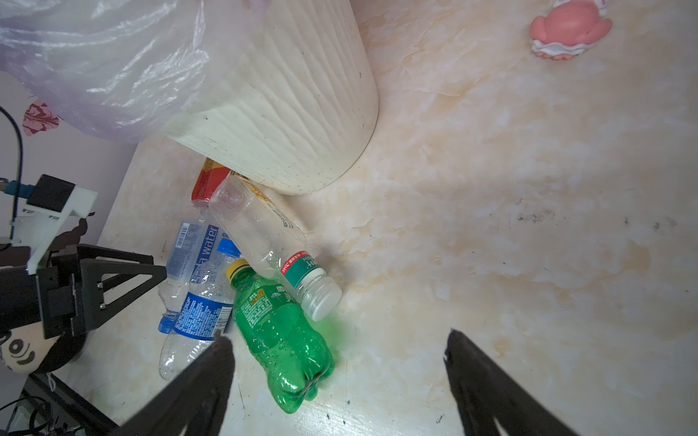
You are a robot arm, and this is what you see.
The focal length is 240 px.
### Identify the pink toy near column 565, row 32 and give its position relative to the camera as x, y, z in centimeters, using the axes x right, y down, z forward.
[21.3, -15.6, 23.0]

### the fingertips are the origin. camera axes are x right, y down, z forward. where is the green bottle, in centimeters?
[-4.8, 7.1, 13.4]

